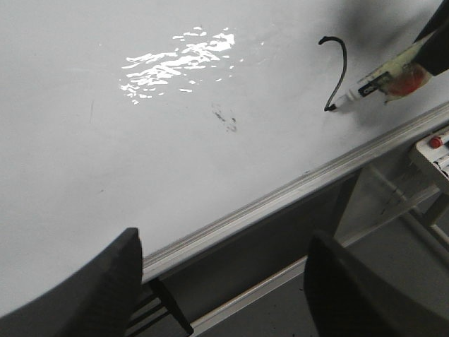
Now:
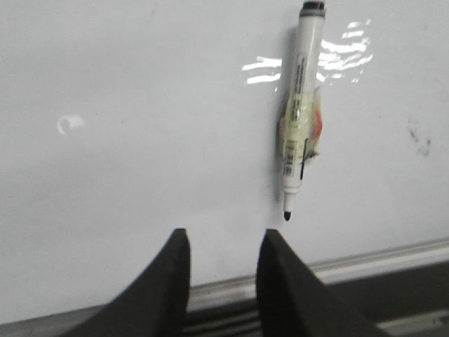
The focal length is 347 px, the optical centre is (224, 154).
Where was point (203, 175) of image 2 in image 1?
[28, 197]
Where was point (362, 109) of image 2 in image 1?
[170, 103]
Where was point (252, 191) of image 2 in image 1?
[86, 200]
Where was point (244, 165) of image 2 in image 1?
[70, 177]
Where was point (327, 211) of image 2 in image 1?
[165, 199]
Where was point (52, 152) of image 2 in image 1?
out of view
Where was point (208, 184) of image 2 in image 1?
[37, 204]
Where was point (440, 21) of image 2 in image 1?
[213, 16]
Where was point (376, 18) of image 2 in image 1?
[157, 20]
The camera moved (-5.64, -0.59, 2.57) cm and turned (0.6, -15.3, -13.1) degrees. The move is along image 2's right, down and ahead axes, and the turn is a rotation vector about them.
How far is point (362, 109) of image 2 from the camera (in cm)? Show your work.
Match in image 1: (170, 103)
Lens distortion: small
Corrected for the turn = (170, 103) rotated by (-0.6, 15.3, 13.1) degrees = (275, 106)
Parallax in x = 275 - 362 = -87 px
Pixels from centre = 275 - 224 = 51 px
Depth = (focal length * move right - pixels from centre * move ahead) / parallax = (347 * (-5.64) - 51 * 2.57) / (-87) = (-1957.08 - 131.07) / (-87) = -2088.15 / (-87) = 24.0 cm
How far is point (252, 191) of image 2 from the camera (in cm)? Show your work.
Match in image 1: (86, 200)
Lens distortion: small
Corrected for the turn = (86, 200) rotated by (-0.6, 15.3, 13.1) degrees = (178, 180)
Parallax in x = 178 - 252 = -74 px
Pixels from centre = 178 - 224 = -46 px
Depth = (focal length * move right - pixels from centre * move ahead) / parallax = (347 * (-5.64) - (-46) * 2.57) / (-74) = (-1957.08 - (-118.22)) / (-74) = -1838.86 / (-74) = 24.8 cm
